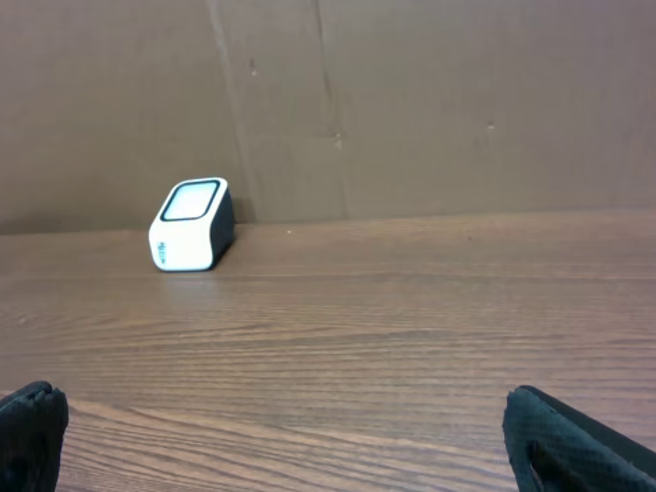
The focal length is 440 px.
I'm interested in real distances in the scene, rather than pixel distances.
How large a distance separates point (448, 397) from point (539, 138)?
1.178 ft

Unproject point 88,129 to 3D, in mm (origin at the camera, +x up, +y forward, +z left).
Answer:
(195, 707, 400)

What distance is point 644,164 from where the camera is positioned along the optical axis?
531 mm

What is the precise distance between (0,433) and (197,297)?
1.481 feet

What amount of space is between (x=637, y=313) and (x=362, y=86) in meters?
0.379

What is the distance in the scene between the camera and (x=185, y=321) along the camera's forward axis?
0.469 meters

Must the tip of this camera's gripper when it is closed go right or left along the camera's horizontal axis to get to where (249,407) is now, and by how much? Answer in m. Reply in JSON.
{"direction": "left", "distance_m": 0.055}

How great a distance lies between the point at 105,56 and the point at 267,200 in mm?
322

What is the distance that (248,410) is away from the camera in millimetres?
342

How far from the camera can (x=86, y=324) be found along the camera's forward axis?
491mm

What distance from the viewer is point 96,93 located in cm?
66.9

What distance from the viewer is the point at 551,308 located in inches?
15.97

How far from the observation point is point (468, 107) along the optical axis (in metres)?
0.547

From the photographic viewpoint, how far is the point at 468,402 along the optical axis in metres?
0.323

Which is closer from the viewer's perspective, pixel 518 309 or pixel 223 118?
pixel 518 309

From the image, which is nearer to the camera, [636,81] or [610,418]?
[610,418]

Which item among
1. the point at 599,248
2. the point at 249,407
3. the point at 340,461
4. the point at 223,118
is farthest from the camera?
the point at 223,118

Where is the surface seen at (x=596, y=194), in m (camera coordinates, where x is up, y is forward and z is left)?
(0.062, 0.559, -0.323)

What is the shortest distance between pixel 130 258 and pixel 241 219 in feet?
0.587

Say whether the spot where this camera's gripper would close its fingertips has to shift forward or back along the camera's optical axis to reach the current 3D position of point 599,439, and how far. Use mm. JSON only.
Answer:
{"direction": "back", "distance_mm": 23}

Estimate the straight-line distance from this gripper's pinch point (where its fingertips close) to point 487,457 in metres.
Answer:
0.237

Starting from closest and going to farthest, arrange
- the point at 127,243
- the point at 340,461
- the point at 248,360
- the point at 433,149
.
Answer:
the point at 340,461 < the point at 248,360 < the point at 433,149 < the point at 127,243

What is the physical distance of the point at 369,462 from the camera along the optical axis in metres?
0.290

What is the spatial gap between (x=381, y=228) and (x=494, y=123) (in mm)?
187

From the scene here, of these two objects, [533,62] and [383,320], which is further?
[533,62]

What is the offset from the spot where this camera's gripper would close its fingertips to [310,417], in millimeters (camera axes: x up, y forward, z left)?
(-93, 235, 6)

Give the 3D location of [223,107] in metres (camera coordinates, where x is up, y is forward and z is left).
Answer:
(0.199, 0.624, 0.150)
